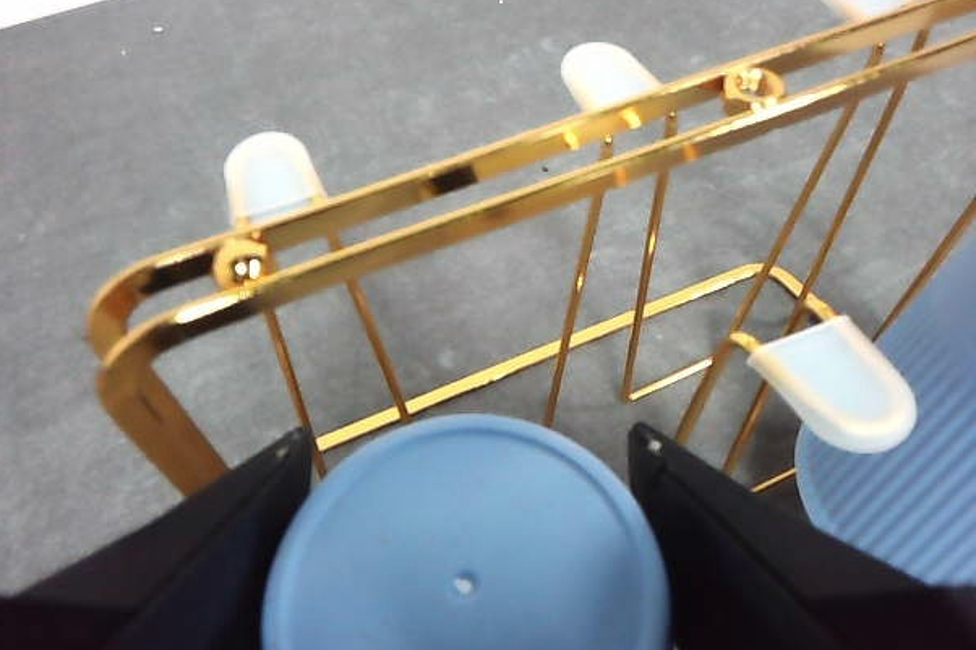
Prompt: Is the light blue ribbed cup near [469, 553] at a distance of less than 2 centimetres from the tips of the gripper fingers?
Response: no

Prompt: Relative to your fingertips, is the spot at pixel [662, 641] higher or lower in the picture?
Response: lower

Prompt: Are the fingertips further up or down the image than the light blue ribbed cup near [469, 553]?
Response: up

